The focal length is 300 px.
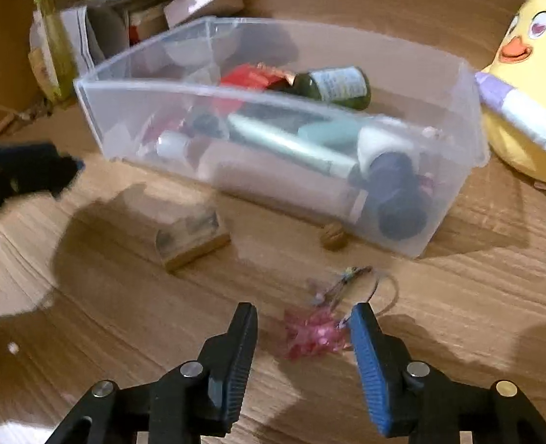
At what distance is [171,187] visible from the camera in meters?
0.202

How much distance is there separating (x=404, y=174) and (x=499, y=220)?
0.113 metres

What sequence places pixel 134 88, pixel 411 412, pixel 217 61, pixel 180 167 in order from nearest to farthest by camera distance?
pixel 411 412 → pixel 134 88 → pixel 180 167 → pixel 217 61

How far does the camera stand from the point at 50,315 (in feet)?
0.457

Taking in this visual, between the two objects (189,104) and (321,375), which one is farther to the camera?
(189,104)

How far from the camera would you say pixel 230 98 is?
13.1cm

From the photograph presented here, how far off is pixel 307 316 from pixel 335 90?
166 mm

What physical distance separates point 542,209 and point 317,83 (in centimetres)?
20.8

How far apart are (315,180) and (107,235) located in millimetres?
136

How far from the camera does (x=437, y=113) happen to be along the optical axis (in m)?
0.228

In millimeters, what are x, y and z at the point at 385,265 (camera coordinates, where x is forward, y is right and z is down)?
(152, 60, 23)

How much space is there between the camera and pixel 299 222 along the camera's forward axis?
0.173 m

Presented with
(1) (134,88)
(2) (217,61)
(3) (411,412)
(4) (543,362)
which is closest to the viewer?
(3) (411,412)

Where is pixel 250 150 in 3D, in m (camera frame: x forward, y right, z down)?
(0.154, -0.012, -0.037)

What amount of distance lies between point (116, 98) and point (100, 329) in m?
0.141

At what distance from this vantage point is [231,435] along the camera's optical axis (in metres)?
0.101

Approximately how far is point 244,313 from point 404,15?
34.0 centimetres

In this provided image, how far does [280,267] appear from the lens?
0.155m

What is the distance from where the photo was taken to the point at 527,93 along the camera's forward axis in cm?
13.6

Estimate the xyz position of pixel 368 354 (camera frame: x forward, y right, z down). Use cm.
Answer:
(8.3, 2.9, 4.0)

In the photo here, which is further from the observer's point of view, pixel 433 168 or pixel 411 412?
pixel 433 168

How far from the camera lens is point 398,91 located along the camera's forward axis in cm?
23.4

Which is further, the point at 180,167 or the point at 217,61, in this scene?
the point at 217,61
